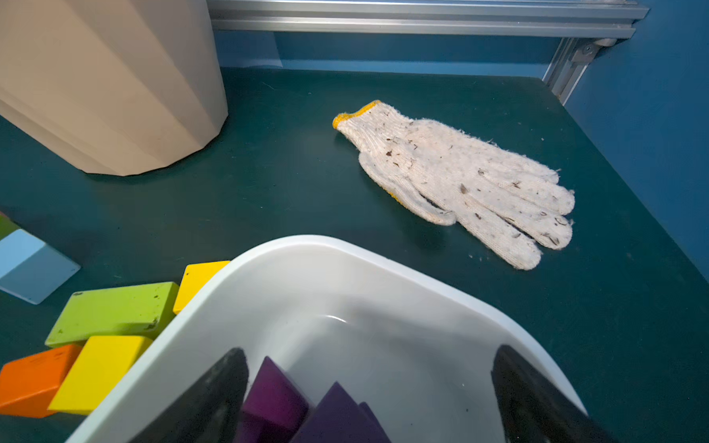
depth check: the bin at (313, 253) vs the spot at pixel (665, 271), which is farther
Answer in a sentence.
Between the spot at pixel (665, 271) and the bin at (313, 253), the one that lies farther from the camera is the spot at pixel (665, 271).
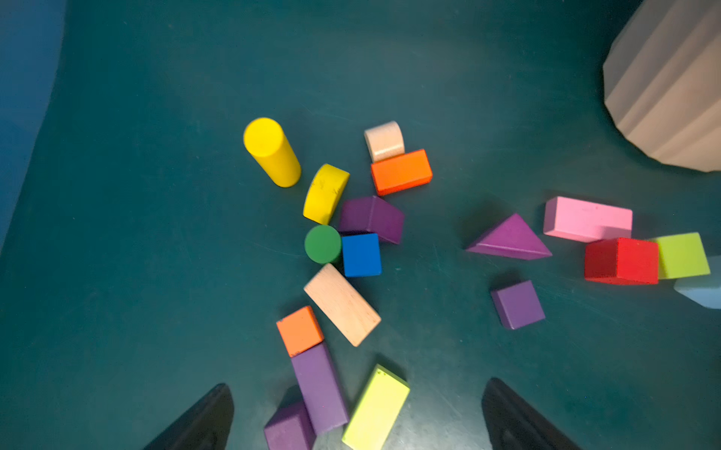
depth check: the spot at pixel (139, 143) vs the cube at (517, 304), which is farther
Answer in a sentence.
Between the cube at (517, 304) and the spot at pixel (139, 143), the one that lies farther from the camera is the spot at pixel (139, 143).
